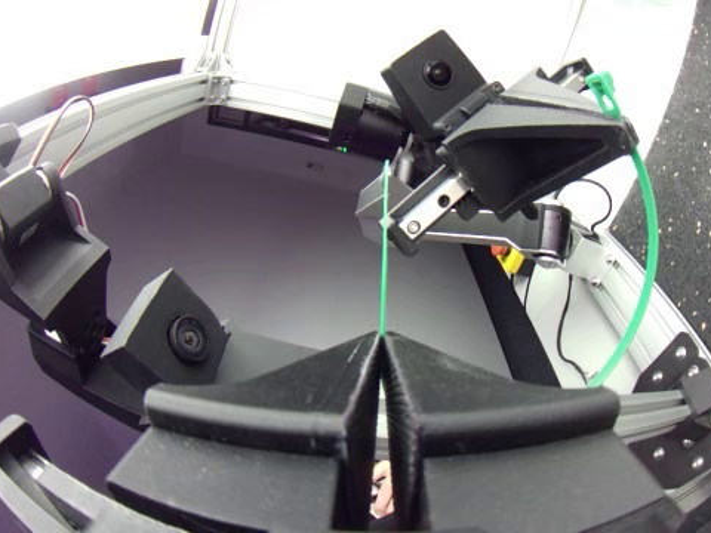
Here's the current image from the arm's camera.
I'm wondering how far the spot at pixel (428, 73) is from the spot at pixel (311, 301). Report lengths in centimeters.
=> It's about 158.8 cm.
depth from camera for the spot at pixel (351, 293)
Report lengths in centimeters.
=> That's 184.6 cm.
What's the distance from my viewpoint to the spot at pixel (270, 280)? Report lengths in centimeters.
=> That's 172.9 cm.
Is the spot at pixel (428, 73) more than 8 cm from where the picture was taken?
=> Yes.
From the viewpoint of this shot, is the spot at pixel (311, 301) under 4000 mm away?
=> Yes.
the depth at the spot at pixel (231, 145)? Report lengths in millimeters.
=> Roughly 2756 mm.
